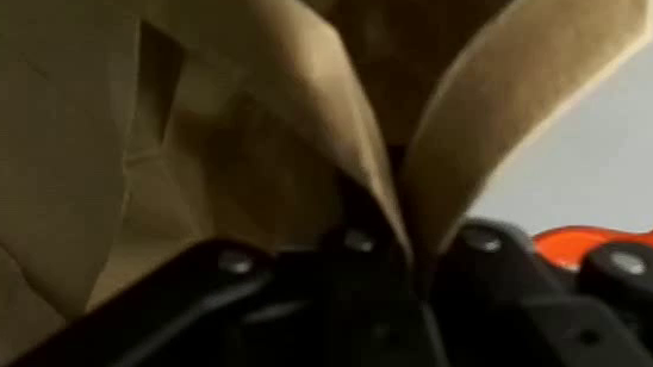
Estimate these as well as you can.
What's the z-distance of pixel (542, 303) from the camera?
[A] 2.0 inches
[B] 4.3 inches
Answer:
[B]
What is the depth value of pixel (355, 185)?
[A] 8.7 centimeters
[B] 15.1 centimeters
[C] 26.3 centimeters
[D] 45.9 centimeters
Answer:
[B]
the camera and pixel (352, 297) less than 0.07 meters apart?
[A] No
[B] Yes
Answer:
[A]
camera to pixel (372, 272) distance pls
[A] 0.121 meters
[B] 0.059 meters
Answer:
[A]
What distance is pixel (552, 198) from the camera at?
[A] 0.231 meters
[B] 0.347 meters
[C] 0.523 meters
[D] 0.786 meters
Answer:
[D]
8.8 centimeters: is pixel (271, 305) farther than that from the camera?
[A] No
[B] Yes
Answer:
[B]
